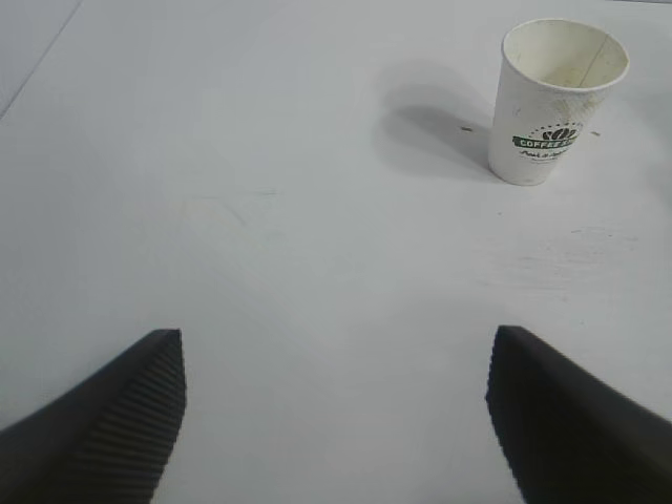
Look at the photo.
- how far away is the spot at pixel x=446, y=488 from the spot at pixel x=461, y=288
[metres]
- Approximately 0.139 m
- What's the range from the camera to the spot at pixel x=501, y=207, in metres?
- Approximately 0.446 m
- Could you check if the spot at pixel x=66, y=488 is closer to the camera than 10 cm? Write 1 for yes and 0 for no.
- 1
